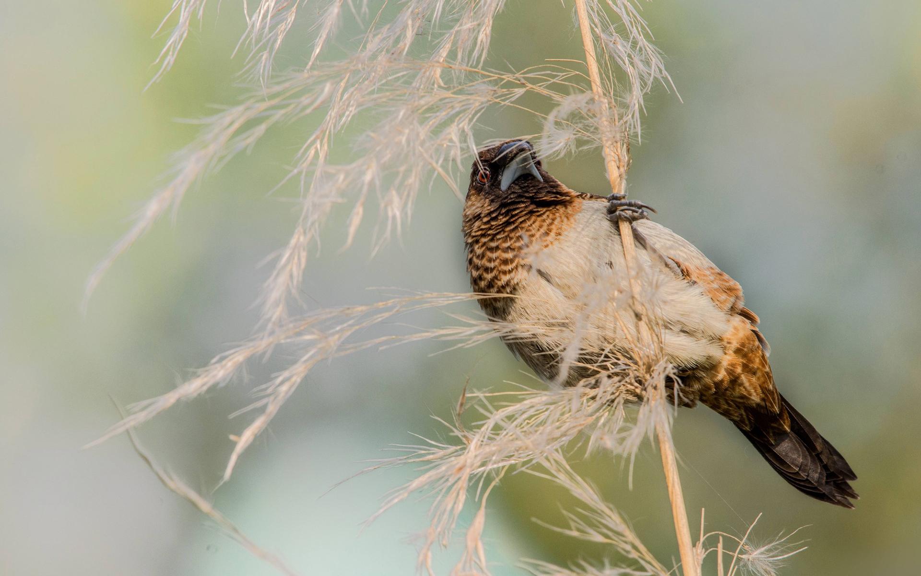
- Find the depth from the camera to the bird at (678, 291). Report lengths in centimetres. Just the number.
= 19.6
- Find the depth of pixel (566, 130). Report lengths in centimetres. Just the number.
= 14.8
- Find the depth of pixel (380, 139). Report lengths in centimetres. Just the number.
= 13.2
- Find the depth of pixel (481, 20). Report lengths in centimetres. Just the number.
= 14.7
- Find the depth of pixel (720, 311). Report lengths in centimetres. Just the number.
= 20.0
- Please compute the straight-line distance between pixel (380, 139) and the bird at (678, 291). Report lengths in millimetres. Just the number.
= 88
